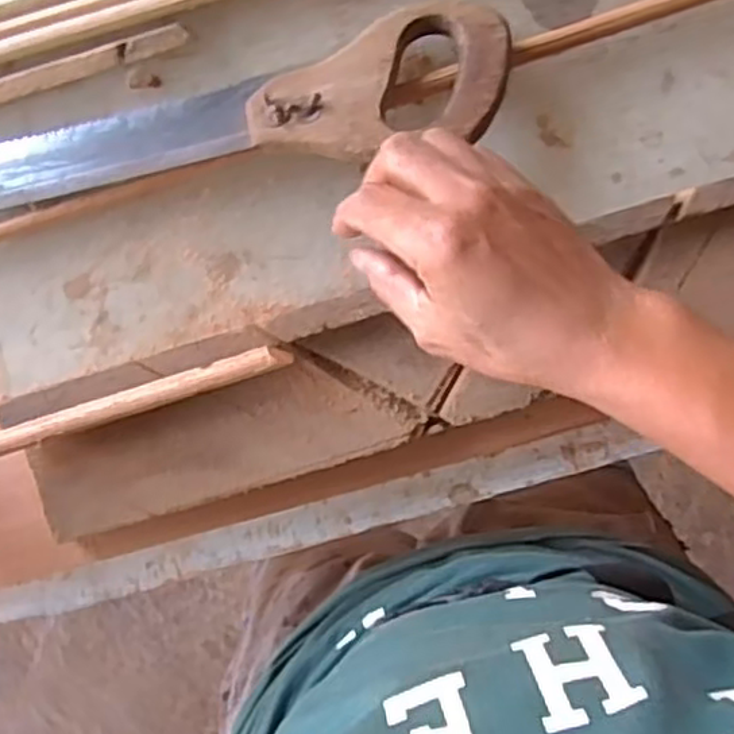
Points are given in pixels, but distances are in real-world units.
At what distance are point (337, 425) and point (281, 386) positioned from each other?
1.53 inches

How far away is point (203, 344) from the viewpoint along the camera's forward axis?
45.4 centimetres

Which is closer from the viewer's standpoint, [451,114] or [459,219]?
[459,219]

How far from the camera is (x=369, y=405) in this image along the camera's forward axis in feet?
1.56

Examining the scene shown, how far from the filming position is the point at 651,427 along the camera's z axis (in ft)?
1.23

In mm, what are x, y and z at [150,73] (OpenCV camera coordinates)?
(-133, -180, 493)

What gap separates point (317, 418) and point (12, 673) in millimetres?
1216

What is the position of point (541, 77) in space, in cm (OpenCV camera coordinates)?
(10.9, -18.1, 51.9)

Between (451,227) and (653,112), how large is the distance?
24.2 centimetres

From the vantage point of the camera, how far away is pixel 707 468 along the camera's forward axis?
375mm

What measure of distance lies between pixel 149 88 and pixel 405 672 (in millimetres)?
358

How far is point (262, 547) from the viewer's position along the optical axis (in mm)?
543

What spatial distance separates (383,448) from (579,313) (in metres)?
0.15

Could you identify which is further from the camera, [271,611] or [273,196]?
[271,611]

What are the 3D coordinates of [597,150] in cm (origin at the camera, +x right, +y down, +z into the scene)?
(14.5, -13.7, 53.2)

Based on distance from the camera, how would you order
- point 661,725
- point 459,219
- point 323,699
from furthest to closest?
point 323,699
point 459,219
point 661,725

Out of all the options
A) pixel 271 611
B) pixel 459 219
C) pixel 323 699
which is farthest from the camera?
pixel 271 611

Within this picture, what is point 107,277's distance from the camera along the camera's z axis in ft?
1.70

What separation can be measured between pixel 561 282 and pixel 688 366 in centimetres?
6.2

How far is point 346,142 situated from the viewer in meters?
0.47

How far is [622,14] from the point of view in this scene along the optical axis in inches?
19.55

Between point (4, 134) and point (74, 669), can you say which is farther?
point (74, 669)

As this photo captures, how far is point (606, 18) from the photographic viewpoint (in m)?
0.50
